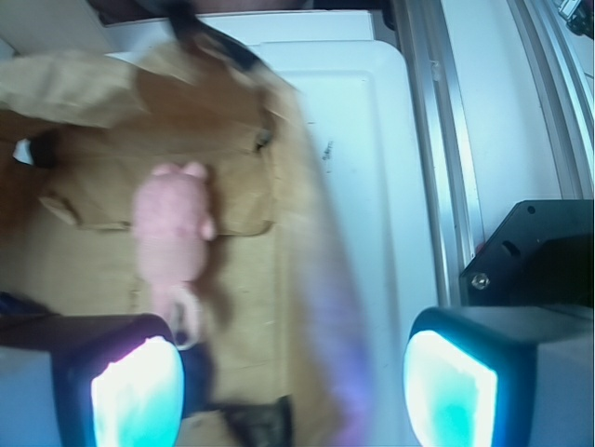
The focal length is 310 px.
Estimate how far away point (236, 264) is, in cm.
19.0
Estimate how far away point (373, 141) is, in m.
0.201
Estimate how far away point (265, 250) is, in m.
0.190
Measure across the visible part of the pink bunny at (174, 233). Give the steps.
True span ≈ 10.3 cm
Edge pixels: (164, 164), (191, 345)
Span in pixels = √((191 - 164)² + (345 - 164)²) = 183 px
